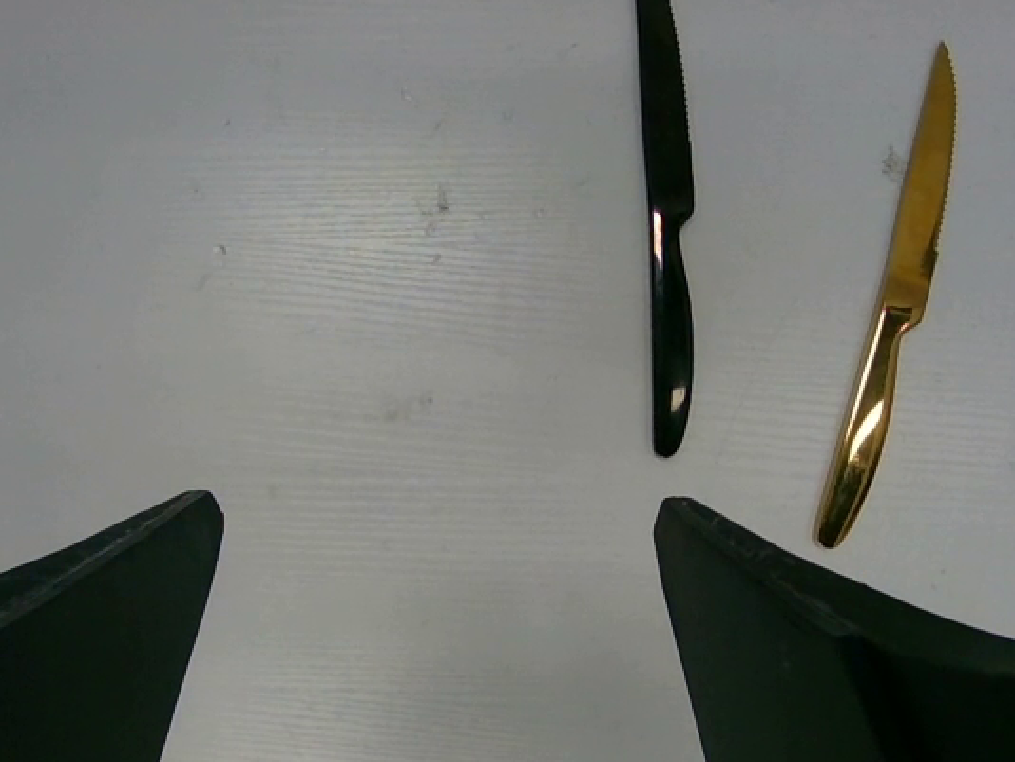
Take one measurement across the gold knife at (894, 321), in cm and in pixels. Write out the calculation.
Actual span ≈ 19.9 cm
Edges: (838, 544), (954, 85)
Span in the image = √((954 − 838)² + (544 − 85)²) = 473 px
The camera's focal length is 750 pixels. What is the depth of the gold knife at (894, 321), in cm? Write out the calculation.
Depth = focal length × actual span / span in the image = 750 × 19.9 / 473 = 31.6 cm
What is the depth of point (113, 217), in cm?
31.7
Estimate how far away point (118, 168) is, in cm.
31.7
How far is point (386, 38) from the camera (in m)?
0.31
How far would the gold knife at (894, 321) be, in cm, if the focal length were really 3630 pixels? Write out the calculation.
Depth = focal length × actual span / span in the image = 3630 × 19.9 / 473 = 152.7 cm
